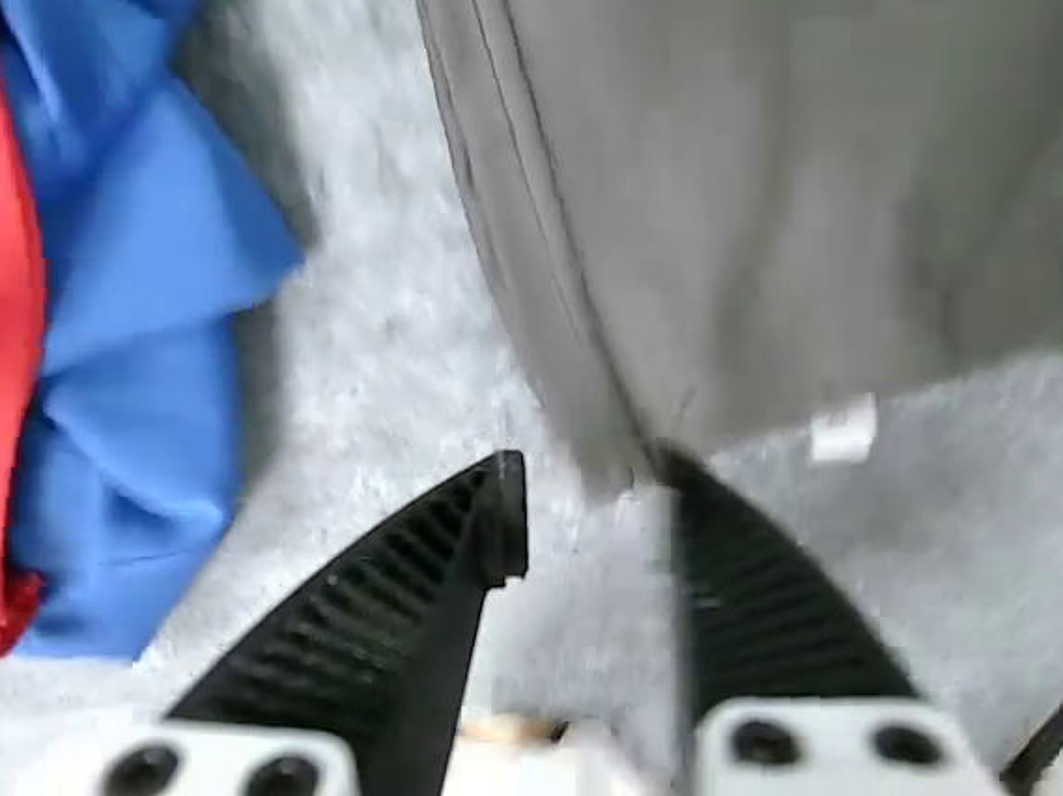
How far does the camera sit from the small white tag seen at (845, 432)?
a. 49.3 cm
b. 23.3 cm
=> b. 23.3 cm
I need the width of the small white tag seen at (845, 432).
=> 1.8 cm
